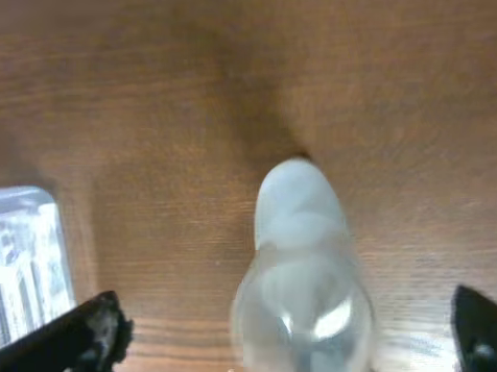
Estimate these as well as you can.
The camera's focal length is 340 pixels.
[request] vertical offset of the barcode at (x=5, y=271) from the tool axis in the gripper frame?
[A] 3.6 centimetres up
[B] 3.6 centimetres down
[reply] B
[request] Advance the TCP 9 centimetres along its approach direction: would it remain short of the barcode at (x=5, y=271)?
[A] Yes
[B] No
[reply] B
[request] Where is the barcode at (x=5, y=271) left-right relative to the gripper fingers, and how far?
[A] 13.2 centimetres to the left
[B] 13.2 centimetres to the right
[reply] A
